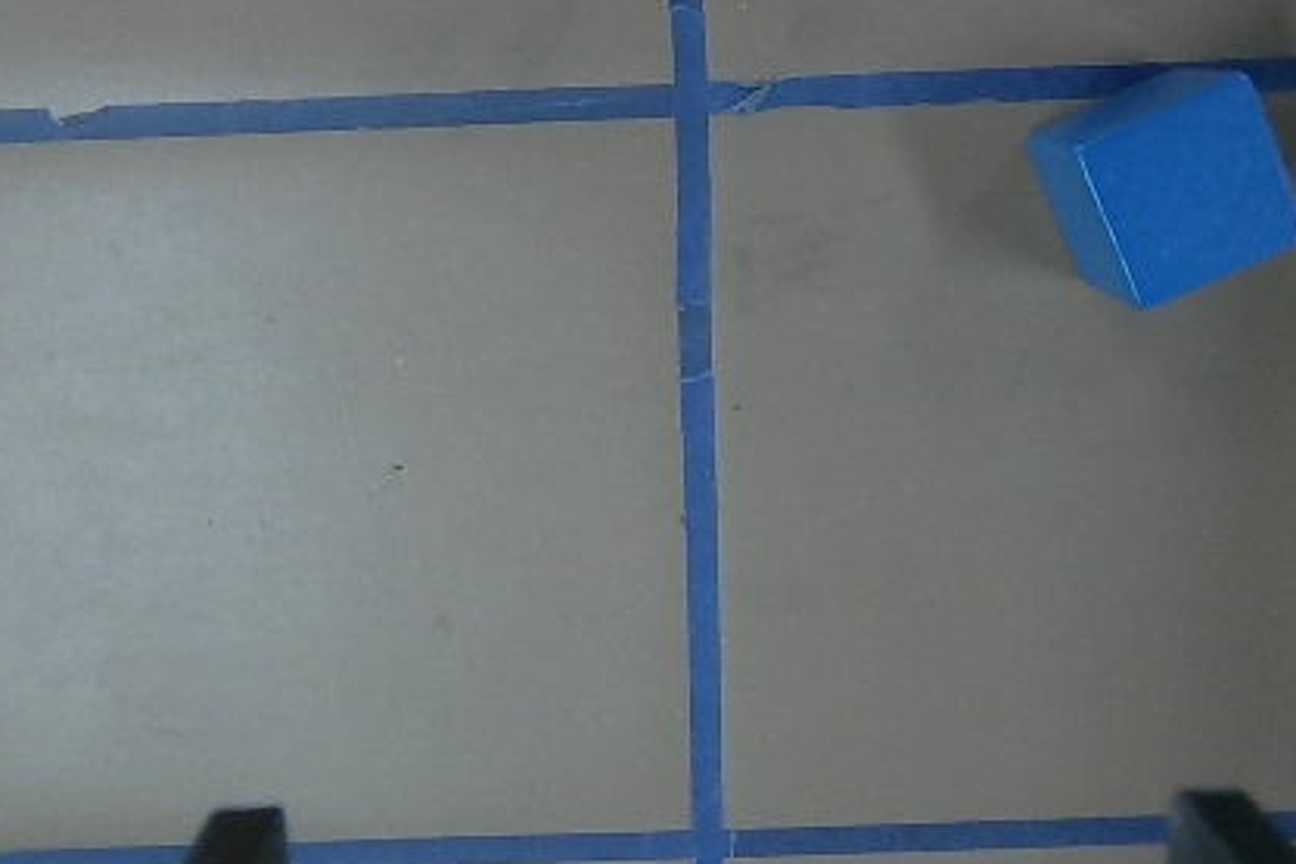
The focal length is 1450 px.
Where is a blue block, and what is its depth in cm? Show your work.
Pixel: (1170, 184)
Opposite edges: (1065, 229), (1274, 142)
Span in pixels = sqrt((1274 - 1065)^2 + (229 - 142)^2) = 226 px
True span ≈ 5.9 cm
Depth = focal length * true span / span in pixels = 1450 * 5.9 / 226 = 37.9 cm
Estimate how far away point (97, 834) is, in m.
0.470
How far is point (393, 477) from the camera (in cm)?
44.9
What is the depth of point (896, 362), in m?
0.440
